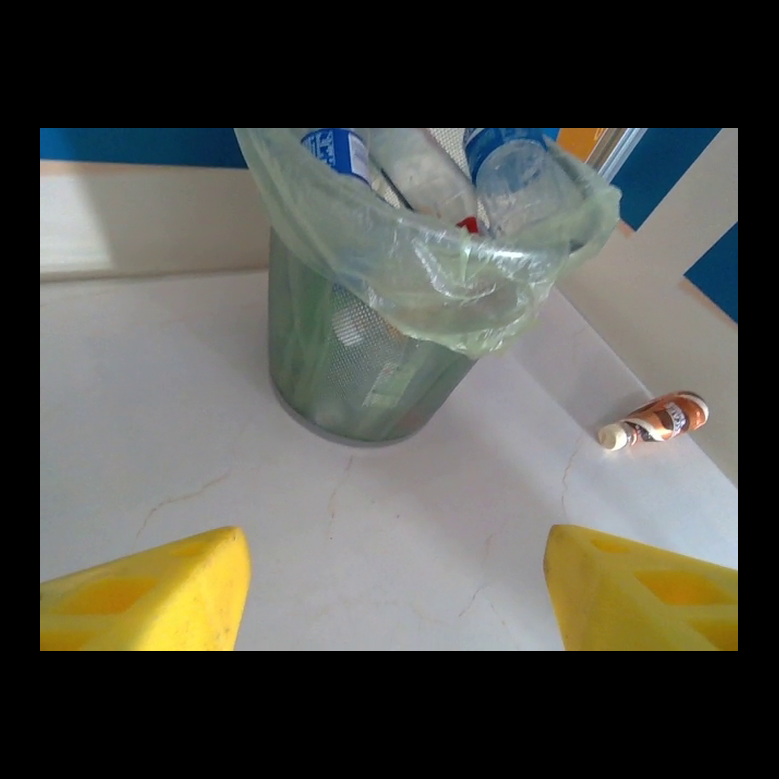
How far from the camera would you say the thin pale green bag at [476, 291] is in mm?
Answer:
264 millimetres or so.
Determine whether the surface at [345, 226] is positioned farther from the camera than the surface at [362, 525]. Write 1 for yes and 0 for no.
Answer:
0
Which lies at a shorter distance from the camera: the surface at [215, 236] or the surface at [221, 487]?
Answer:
It's the surface at [221, 487].
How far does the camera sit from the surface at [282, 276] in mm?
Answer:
Approximately 343 millimetres.
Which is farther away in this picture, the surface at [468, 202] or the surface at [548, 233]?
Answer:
The more distant is the surface at [468, 202].
